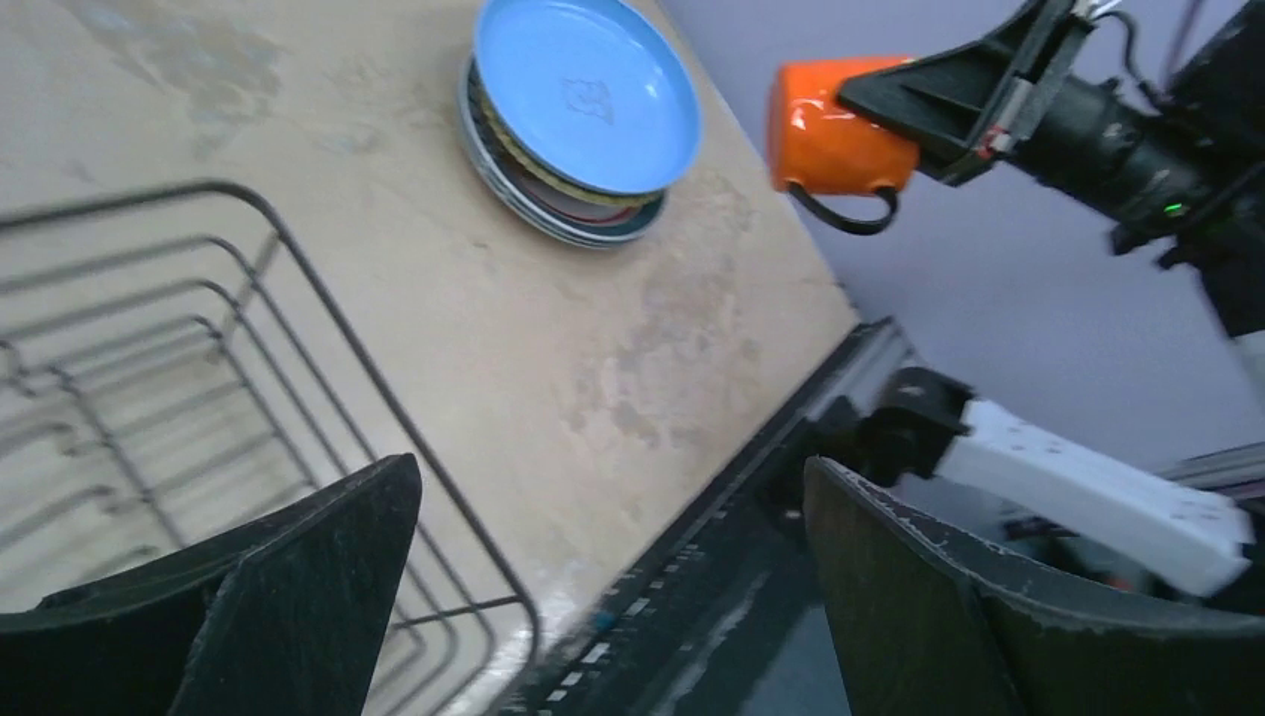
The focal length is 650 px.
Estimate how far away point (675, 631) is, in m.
0.459
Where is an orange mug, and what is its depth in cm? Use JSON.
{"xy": [836, 155], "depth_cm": 40.5}
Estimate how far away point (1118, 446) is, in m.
0.728
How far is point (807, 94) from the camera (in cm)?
39.8
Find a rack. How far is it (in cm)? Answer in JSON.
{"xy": [187, 416], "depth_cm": 32.8}
